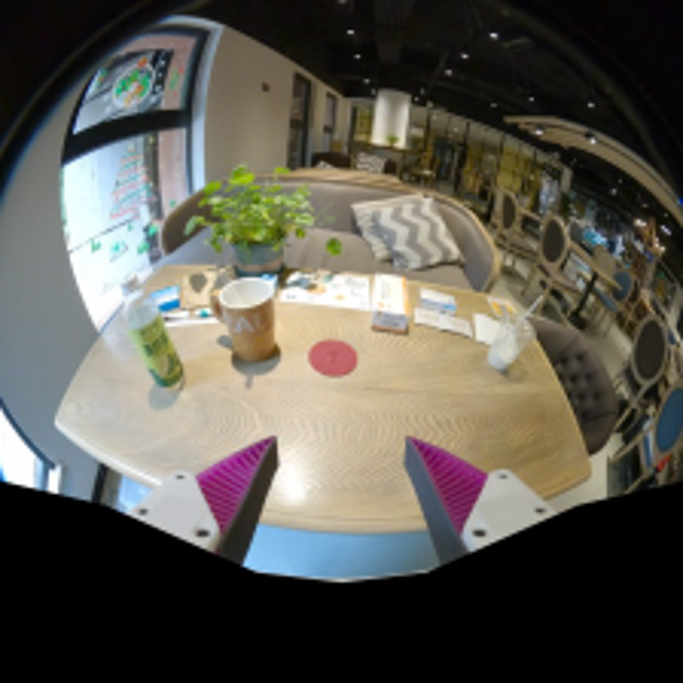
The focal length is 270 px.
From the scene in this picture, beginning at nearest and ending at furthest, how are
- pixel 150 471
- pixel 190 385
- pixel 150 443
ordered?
pixel 150 471
pixel 150 443
pixel 190 385

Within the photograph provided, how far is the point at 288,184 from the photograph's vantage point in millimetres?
1478

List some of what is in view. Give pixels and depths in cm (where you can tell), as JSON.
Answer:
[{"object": "patterned cushion", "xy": [400, 227], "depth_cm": 124.6}, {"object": "tan paper cup", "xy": [248, 315], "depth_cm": 38.6}, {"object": "round light wooden table", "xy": [367, 434], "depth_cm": 38.4}, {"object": "leafy potted plant", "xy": [257, 214], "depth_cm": 51.0}, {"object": "small clear glass", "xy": [501, 346]}, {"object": "red round coaster", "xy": [333, 358], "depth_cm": 49.3}]

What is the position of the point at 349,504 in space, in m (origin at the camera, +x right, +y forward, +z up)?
(0.008, 0.302, -0.216)

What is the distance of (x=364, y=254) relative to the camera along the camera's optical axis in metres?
1.34

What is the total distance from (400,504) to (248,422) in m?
0.26

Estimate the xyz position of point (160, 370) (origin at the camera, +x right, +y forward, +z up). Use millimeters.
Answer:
(-296, 354, -49)

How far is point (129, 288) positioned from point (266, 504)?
1.132 feet

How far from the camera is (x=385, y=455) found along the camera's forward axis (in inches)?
14.16

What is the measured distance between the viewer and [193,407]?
0.38 meters

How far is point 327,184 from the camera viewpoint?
57.25 inches

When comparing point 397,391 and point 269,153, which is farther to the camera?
point 269,153

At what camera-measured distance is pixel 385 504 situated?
304 millimetres

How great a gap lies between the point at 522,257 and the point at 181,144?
4.24m

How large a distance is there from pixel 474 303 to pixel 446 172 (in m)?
5.53

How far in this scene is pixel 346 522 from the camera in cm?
28.3

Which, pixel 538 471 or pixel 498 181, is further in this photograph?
pixel 498 181

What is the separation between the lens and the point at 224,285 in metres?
0.60
